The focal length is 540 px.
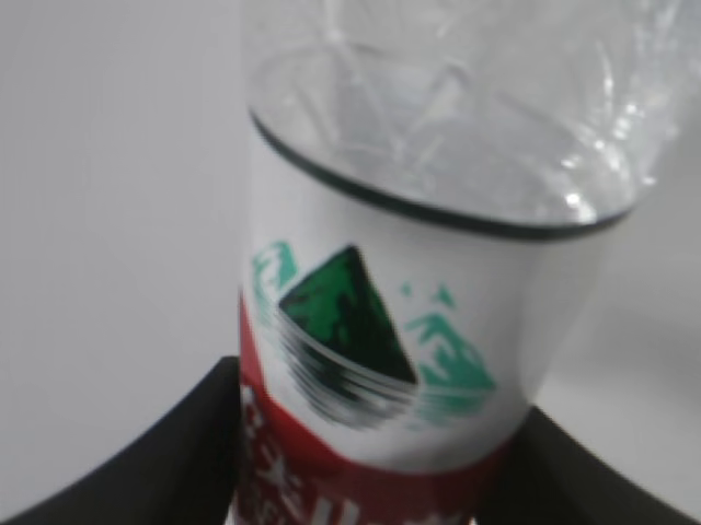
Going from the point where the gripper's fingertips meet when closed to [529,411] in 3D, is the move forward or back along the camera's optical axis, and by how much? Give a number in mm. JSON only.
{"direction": "back", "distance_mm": 25}

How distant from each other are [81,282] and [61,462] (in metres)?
0.09

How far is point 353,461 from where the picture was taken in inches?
2.84

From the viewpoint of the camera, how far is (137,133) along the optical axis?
291 mm

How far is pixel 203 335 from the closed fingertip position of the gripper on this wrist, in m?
0.20

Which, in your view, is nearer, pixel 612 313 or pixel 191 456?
pixel 191 456

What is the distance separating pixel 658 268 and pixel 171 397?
248 mm

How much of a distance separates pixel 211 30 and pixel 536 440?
293mm

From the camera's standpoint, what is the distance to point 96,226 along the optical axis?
280mm

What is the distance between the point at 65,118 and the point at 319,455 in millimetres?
262

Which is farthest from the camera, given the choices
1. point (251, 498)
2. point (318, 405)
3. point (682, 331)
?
point (682, 331)

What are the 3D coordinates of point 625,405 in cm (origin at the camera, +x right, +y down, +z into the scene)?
(12.9, 7.5, 25.5)

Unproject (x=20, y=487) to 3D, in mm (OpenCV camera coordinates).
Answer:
(-160, 118, 262)

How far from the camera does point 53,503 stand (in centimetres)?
6.8

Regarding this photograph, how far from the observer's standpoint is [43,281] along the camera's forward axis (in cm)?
26.8

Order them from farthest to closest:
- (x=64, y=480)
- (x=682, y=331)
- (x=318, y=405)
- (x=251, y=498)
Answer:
(x=64, y=480) > (x=682, y=331) > (x=251, y=498) > (x=318, y=405)

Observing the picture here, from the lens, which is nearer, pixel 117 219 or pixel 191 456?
pixel 191 456

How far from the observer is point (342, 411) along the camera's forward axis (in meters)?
0.07

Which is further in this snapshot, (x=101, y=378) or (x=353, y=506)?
(x=101, y=378)

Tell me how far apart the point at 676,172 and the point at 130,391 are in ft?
0.90

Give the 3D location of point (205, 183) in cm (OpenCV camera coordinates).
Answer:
(-8.3, -3.5, 30.7)

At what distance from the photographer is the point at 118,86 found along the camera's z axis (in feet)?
0.94

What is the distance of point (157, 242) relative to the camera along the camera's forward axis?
29.5 cm

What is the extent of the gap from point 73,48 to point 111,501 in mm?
271

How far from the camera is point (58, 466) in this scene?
0.27 m

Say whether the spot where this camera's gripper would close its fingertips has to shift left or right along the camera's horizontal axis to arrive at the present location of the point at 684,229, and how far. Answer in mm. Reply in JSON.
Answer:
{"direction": "right", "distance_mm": 129}

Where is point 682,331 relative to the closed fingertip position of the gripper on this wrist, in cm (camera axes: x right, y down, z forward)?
(13.4, 0.4, 10.3)
